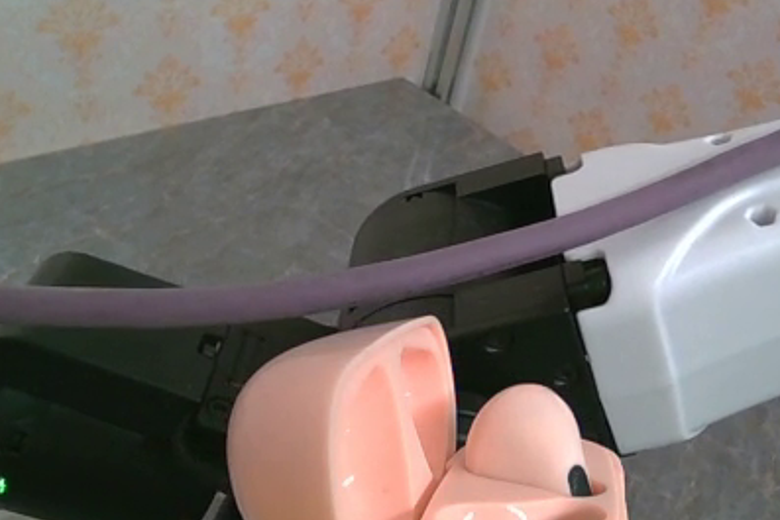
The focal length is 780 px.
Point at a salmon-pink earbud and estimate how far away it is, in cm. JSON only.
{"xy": [525, 436], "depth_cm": 8.2}
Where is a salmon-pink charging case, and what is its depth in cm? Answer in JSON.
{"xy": [350, 483], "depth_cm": 6.5}
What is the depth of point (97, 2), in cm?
57.0
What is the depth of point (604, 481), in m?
0.084
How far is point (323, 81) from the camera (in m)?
0.797
